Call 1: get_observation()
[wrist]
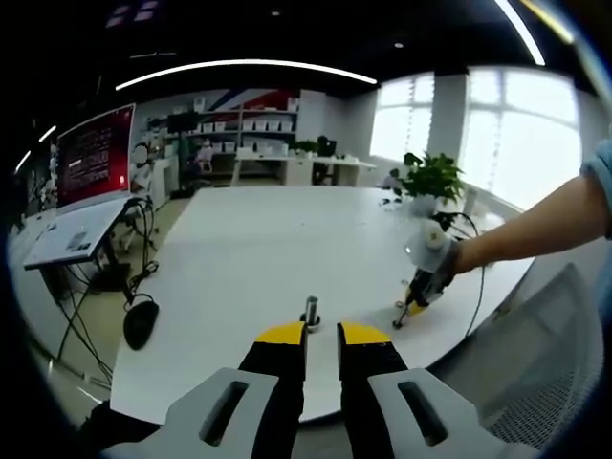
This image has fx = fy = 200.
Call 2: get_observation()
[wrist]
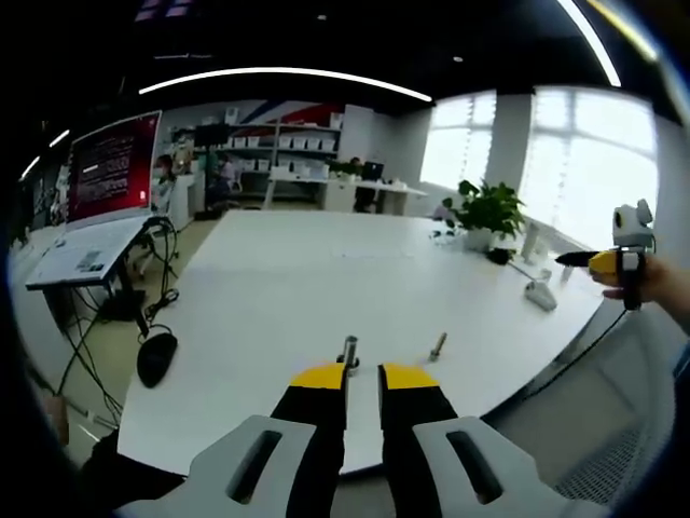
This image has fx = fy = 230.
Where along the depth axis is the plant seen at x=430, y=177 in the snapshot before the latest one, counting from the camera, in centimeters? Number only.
89.6
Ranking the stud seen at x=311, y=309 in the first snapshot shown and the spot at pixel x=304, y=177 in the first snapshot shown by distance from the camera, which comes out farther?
spot at pixel x=304, y=177 in the first snapshot shown
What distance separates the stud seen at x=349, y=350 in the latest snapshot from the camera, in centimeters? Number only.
31.5
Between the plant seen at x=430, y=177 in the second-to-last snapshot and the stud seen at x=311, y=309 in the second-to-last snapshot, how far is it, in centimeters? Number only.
92.3
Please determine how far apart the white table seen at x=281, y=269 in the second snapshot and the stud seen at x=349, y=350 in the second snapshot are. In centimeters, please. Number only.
36.4
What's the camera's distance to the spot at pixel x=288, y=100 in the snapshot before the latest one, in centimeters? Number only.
484.7
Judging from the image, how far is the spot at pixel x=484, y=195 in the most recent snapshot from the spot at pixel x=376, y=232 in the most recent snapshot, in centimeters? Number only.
56.3
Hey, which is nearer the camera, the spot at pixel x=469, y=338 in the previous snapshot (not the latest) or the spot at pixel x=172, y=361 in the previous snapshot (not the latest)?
spot at pixel x=172, y=361 in the previous snapshot (not the latest)
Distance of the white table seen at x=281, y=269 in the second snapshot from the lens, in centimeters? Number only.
59.8
